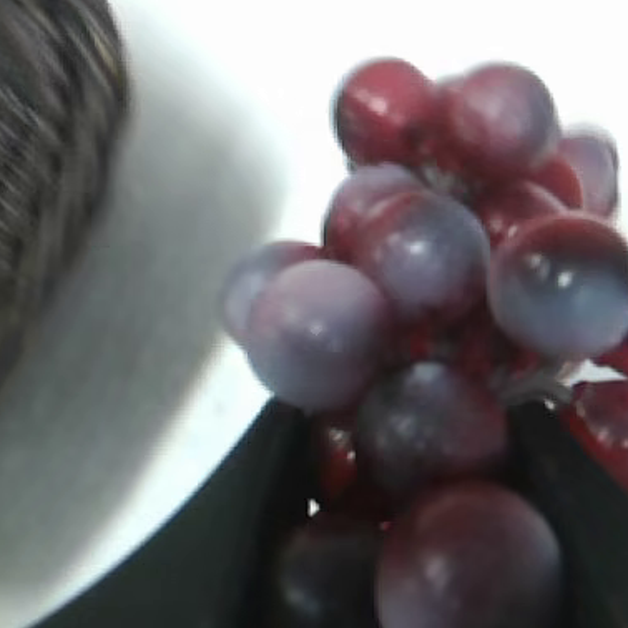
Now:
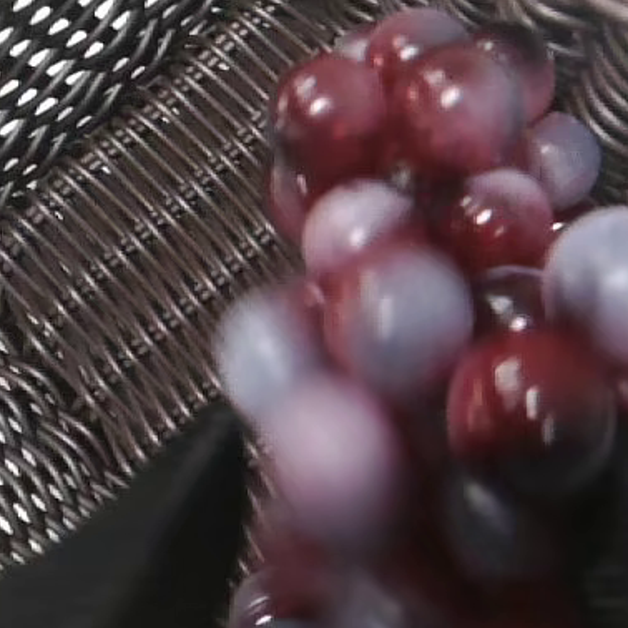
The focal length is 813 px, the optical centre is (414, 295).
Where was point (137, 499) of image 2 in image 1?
on the gripper
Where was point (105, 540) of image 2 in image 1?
on the gripper
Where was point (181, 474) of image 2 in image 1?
on the gripper
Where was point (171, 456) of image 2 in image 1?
on the gripper
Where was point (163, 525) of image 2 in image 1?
on the gripper
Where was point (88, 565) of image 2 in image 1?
on the gripper
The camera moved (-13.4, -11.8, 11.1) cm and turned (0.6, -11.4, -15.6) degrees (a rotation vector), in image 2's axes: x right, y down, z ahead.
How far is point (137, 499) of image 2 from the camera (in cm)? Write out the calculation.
Same point in image 1: it moves with the camera, so can't triangulate
Depth by eye ≈ 10.2 cm
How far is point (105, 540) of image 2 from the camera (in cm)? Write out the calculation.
Same point in image 1: it moves with the camera, so can't triangulate
Depth by eye ≈ 9.4 cm
